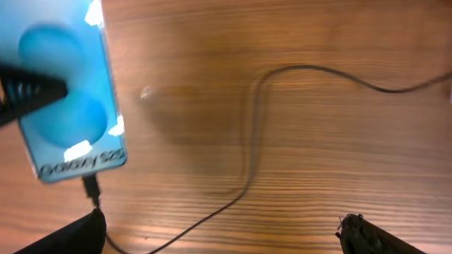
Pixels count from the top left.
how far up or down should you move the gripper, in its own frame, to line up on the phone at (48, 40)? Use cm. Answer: up: 6.1 cm
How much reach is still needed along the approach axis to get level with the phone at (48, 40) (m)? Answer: 0.107 m
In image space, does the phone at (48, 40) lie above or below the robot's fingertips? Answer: above
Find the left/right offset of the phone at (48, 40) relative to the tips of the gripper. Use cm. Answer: left: 12.1 cm
